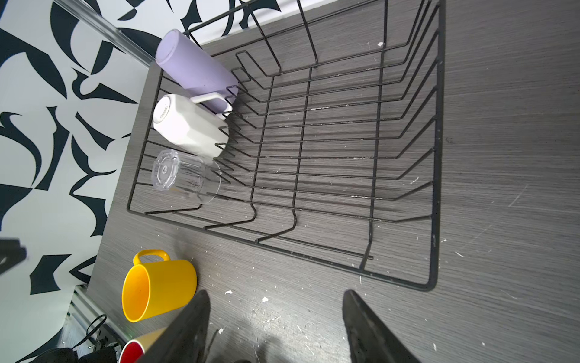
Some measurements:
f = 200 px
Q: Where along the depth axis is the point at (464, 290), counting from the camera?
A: approximately 22 centimetres
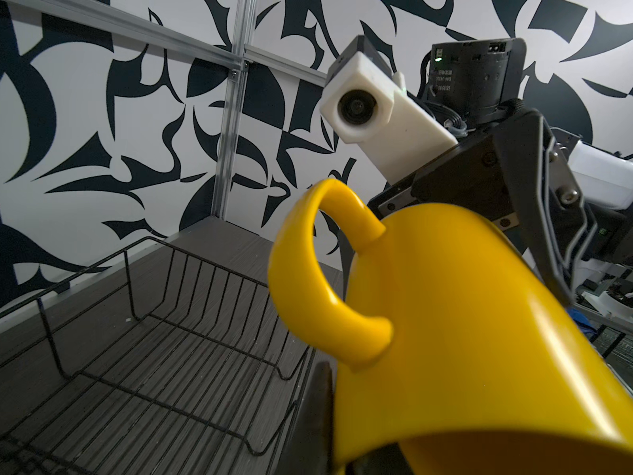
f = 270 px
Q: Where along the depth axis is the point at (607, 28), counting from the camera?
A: approximately 48 centimetres
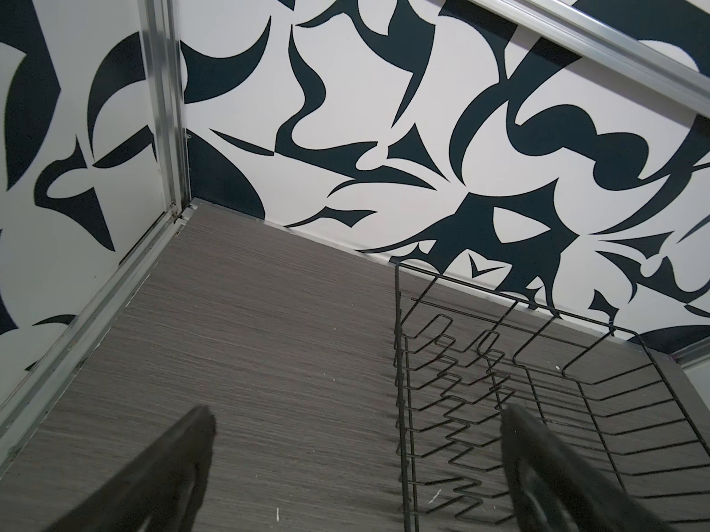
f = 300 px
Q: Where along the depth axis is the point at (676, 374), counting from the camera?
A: approximately 71 centimetres
